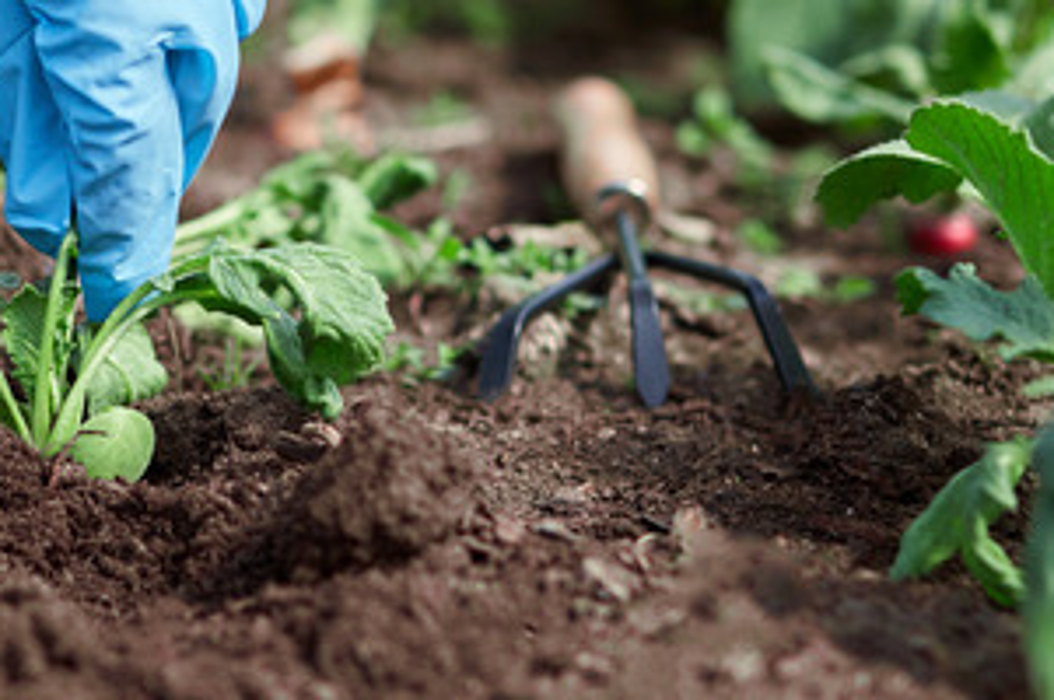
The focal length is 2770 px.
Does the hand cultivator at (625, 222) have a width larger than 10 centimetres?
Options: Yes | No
No
